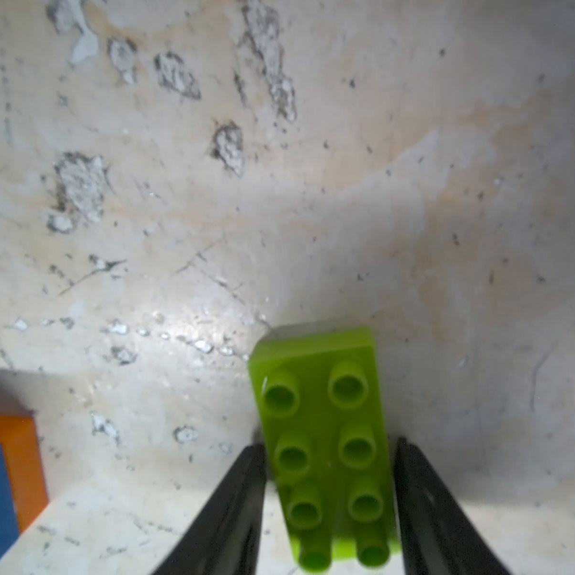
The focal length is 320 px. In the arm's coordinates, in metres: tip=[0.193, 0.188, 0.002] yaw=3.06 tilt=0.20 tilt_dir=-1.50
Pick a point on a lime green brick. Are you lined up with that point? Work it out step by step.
Lime green brick: at (319, 398)
Going straight down, the gripper lands at: (320, 464)
Gap right in the image ≈ 0.000 m
Gap up in the image ≈ 0.029 m
Image right, in the arm's axes = (cos(yaw), sin(yaw)) = (cos(3.06), sin(3.06)) = (-0.997, 0.082)
Image up, in the arm's axes = (-sin(yaw), cos(yaw)) = (-0.082, -0.997)
Move = gap right × image right + gap up × image up = 0.000 × (-0.997, 0.082) + 0.029 × (-0.082, -0.997) = (-0.002, -0.029) m
New position = tip + move = (0.193, 0.188) + (-0.002, -0.029) = (0.191, 0.159) m
Length of the move = √((-0.002)² + (-0.029)²) = 0.029 m
Lined up (within 0.02 m)? 0.029 ≥ 0.02, so no
